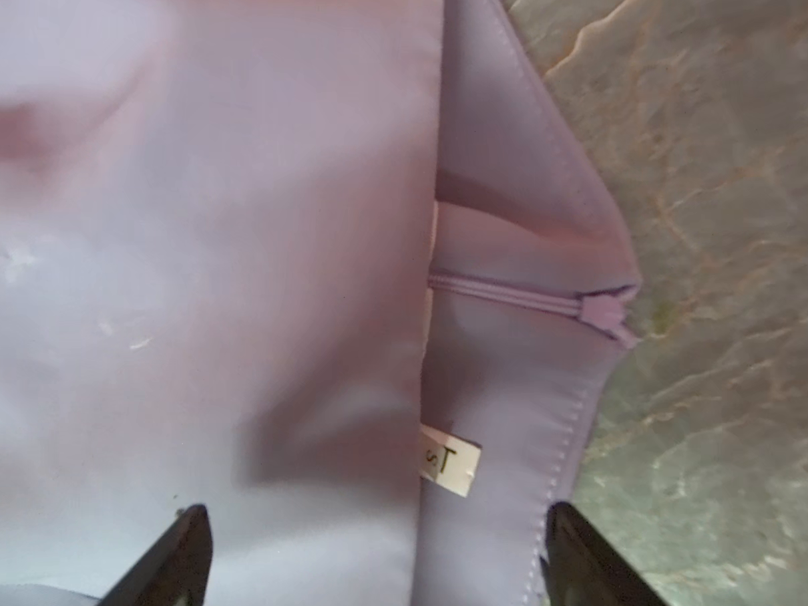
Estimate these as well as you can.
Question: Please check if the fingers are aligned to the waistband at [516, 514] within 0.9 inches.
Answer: nope

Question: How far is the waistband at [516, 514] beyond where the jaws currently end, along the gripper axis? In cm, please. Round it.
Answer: 3

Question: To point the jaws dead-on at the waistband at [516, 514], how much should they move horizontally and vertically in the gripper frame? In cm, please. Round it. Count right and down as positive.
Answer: 4, 3

